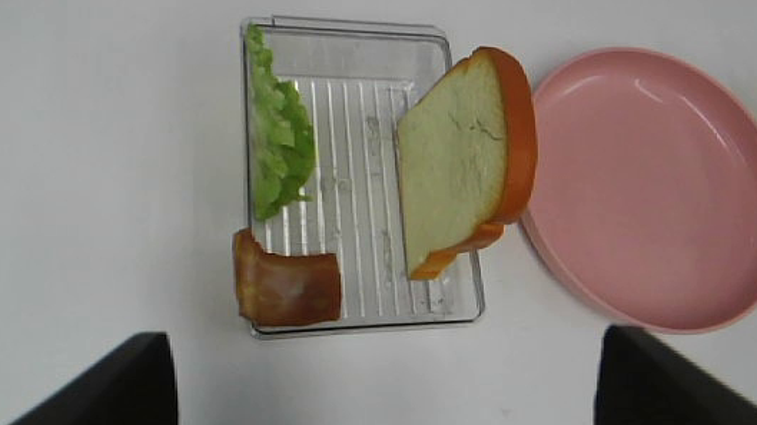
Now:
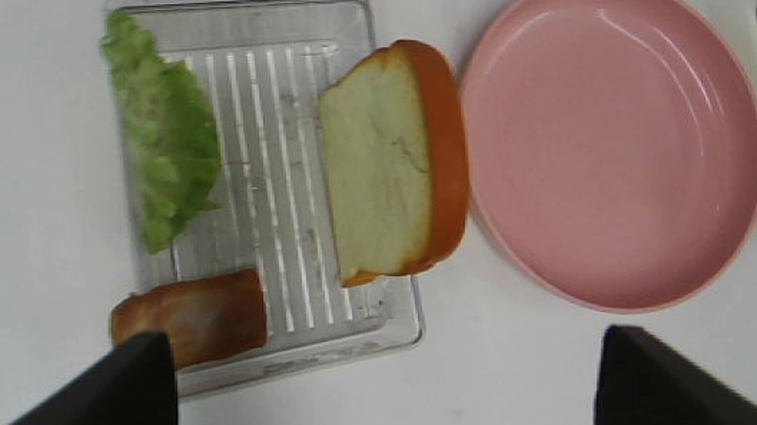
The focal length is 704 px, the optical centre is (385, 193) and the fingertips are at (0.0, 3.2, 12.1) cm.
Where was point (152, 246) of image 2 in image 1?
[259, 211]
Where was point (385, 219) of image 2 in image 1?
[459, 196]
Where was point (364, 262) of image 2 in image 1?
[434, 244]
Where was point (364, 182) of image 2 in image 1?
[439, 174]
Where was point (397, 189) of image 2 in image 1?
[472, 165]
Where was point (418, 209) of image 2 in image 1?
[493, 173]
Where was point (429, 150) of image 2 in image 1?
[506, 122]
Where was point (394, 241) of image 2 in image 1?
[467, 211]
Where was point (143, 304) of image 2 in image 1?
[252, 246]
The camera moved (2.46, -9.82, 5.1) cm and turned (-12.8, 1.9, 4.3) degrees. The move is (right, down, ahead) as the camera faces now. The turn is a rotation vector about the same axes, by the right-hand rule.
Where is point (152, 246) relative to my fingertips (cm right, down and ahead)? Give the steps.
In image 1: (259, 211)
Lens distortion: small
Corrected for the turn = (259, 211) rotated by (12.8, -1.9, -4.3) degrees = (228, 62)
Disparity in y = 62 - 246 = -184 px
Pixels from centre = 62 - 193 = -131 px
Depth = (focal length × move down - pixels from centre × move ahead) / disparity = (704 × (-9.82) - (-131) × 5.1) / (-184) = (-6913.28 - (-668.1)) / (-184) = -6245.18 / (-184) = 33.9 cm
Right of the camera = (x - centre x) × depth / focal length = (152 - 385) × 33.9 / 704 = -11.2 cm
Down from the camera = (y - centre y) × depth / focal length = (246 - 193) × 33.9 / 704 = 2.6 cm
From the fingertips = (right, down, depth) - fingertips = (-11.2, 2.6, 33.9) - (0.0, 3.2, 12.1) = (-11.2, -0.6, 21.8) cm
Is that point where the fingertips would close? no
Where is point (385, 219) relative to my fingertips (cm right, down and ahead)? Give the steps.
In image 1: (459, 196)
Lens distortion: small
Corrected for the turn = (459, 196) rotated by (12.8, -1.9, -4.3) degrees = (431, 32)
Disparity in y = 32 - 219 = -187 px
Pixels from centre = 32 - 193 = -161 px
Depth = (focal length × move down - pixels from centre × move ahead) / disparity = (704 × (-9.82) - (-161) × 5.1) / (-187) = (-6913.28 - (-821.1)) / (-187) = -6092.18 / (-187) = 32.6 cm
Right of the camera = (x - centre x) × depth / focal length = (385 - 385) × 32.6 / 704 = 0.0 cm
Down from the camera = (y - centre y) × depth / focal length = (219 - 193) × 32.6 / 704 = 1.2 cm
From the fingertips = (right, down, depth) - fingertips = (0.0, 1.2, 32.6) - (0.0, 3.2, 12.1) = (0.0, -2.0, 20.5) cm
Is that point where the fingertips would close? no
